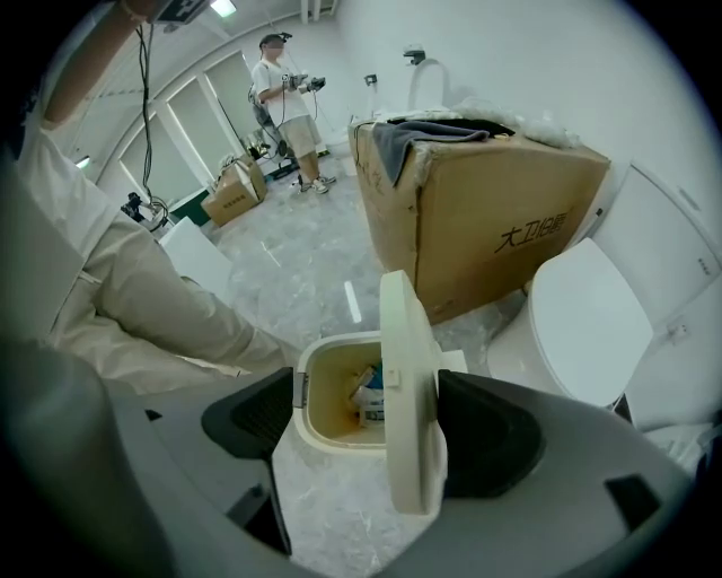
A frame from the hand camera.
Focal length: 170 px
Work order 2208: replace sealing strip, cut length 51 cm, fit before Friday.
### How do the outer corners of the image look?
Dark, with heavy vignetting

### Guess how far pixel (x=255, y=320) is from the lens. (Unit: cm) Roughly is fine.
86

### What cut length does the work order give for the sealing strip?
51 cm

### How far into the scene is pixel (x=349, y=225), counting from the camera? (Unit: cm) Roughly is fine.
115

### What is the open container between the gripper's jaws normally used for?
It is normally used for holding rubbish until it is thrown out.

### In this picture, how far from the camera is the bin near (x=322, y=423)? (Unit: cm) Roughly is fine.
28

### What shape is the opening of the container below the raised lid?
A rectangle with rounded corners

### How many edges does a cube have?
12 edges

